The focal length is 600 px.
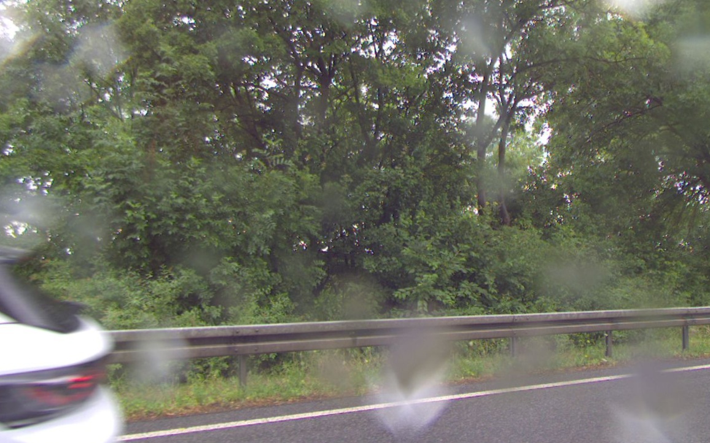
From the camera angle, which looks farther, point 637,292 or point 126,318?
point 637,292

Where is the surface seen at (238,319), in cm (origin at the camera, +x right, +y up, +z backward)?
(-44, -36, -226)

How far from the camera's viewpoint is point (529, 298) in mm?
11880

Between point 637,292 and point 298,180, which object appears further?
point 637,292

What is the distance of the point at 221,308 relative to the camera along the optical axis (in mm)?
2227

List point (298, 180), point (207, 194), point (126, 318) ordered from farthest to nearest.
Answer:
point (298, 180) > point (207, 194) > point (126, 318)

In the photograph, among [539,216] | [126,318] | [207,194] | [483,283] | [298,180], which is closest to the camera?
[126,318]

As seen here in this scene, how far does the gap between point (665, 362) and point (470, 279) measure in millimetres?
3887

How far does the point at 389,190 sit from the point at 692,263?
31.3 feet

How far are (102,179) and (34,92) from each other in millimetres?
3798

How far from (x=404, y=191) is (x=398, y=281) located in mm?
1735

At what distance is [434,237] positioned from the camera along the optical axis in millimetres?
11867

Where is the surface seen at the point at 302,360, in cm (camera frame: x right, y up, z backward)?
(-75, -190, -848)

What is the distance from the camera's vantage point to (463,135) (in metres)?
13.8

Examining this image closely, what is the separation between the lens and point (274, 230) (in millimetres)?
9616

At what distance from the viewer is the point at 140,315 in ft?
6.81

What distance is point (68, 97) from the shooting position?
42.2 feet

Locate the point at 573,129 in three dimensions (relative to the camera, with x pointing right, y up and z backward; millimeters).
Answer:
(6759, 2712, -18819)

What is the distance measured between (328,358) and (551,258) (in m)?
5.29

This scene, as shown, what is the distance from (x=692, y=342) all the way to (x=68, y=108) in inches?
509

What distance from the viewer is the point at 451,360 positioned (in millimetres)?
8705

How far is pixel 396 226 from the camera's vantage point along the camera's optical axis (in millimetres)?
11700

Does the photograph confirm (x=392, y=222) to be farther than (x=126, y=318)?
Yes
